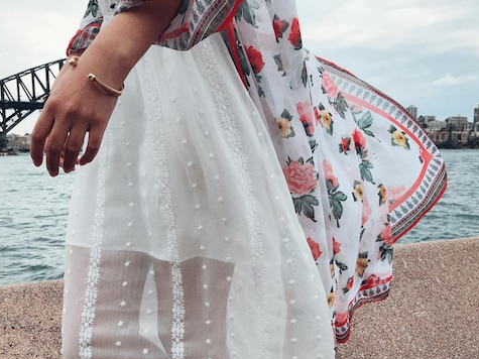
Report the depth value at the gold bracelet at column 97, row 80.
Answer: Close to 36.3 inches.
